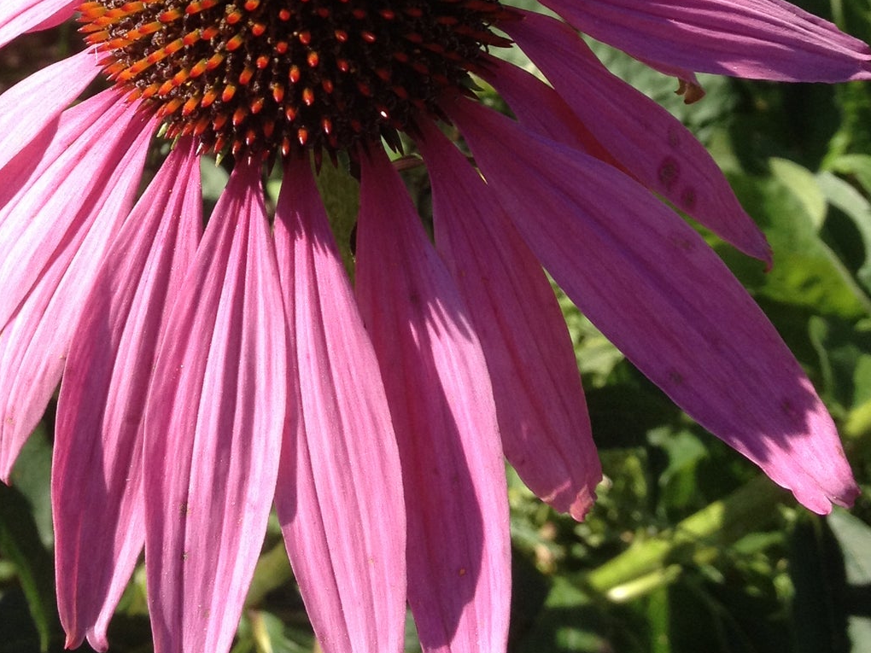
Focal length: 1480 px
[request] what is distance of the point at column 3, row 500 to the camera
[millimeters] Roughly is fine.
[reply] 139
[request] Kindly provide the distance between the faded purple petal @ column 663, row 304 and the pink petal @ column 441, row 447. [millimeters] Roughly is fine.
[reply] 20
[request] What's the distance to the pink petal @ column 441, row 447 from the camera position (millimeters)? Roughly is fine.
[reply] 111
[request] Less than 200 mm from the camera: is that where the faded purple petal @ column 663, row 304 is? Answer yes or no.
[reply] yes
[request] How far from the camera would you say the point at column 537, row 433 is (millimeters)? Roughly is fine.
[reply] 115
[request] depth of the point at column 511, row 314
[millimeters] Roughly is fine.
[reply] 117
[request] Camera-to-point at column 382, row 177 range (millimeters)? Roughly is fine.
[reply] 121
